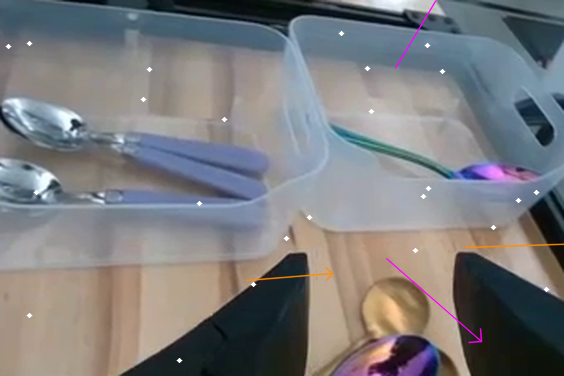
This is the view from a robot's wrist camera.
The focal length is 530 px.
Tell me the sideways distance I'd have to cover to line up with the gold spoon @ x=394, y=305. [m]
0.021m right
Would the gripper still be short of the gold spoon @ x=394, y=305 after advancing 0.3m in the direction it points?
No
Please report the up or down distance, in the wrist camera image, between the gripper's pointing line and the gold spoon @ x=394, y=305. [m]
0.121m down
